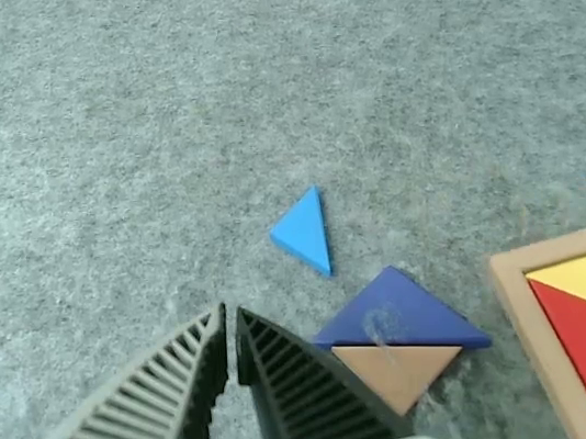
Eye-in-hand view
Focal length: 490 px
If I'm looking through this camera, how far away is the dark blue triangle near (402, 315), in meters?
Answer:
~0.188 m
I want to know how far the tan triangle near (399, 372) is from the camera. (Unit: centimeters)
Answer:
~17.6 cm
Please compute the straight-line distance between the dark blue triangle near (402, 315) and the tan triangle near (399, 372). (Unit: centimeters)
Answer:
~2.2 cm
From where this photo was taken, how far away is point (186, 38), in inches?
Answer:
~12.6 in
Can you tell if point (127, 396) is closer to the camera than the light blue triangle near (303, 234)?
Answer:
yes
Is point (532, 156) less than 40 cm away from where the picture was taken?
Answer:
yes
